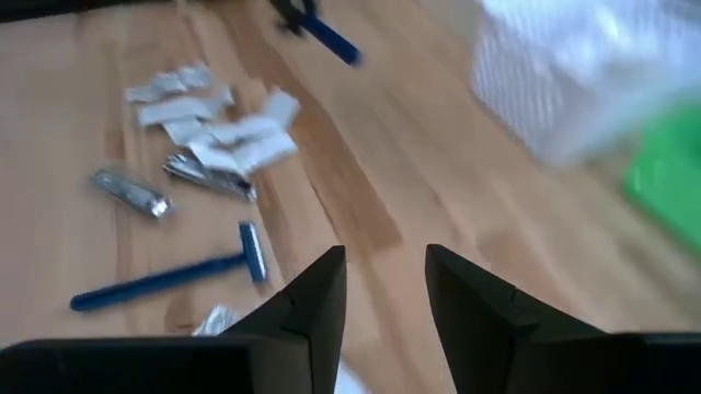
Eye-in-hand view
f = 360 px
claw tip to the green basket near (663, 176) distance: 0.250m
